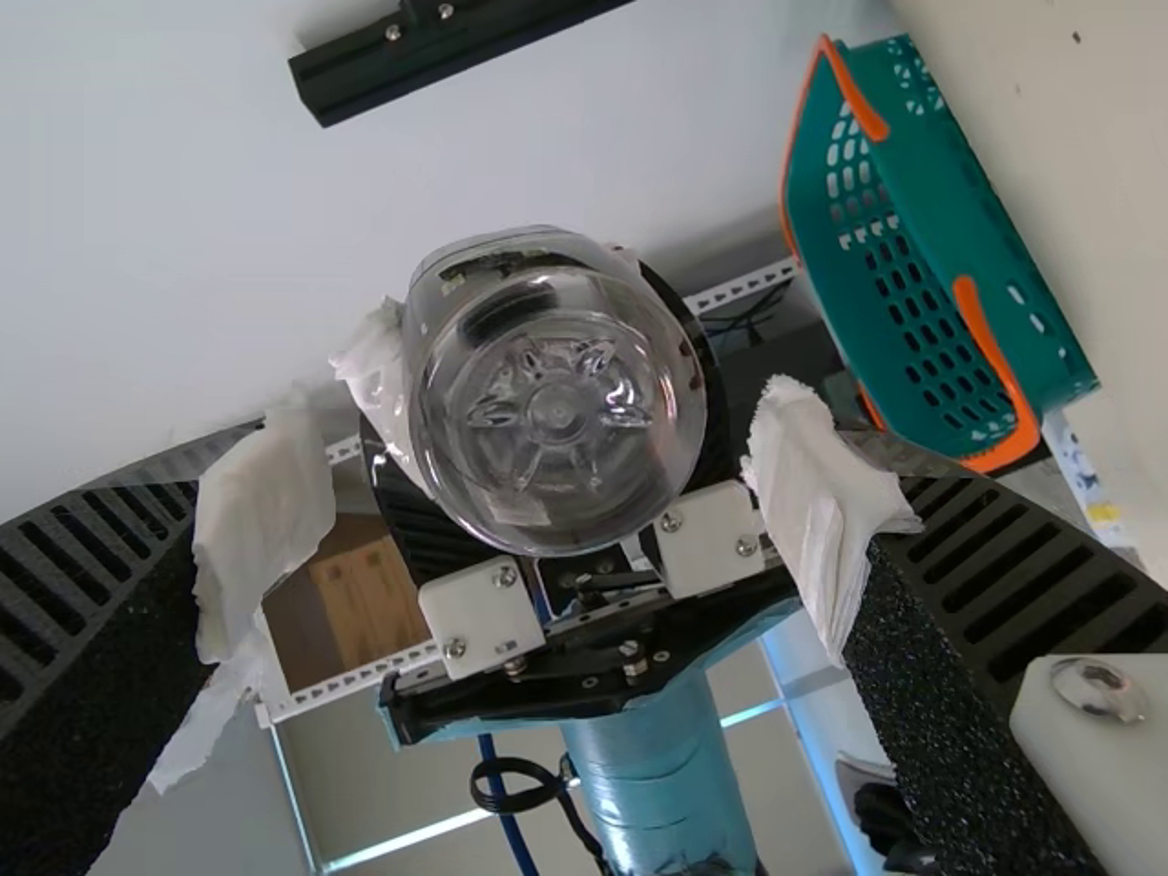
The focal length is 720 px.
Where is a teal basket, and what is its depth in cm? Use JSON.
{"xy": [898, 190], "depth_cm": 53.9}
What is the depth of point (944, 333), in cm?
75.3
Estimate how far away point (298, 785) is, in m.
2.27
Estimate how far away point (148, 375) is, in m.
0.96
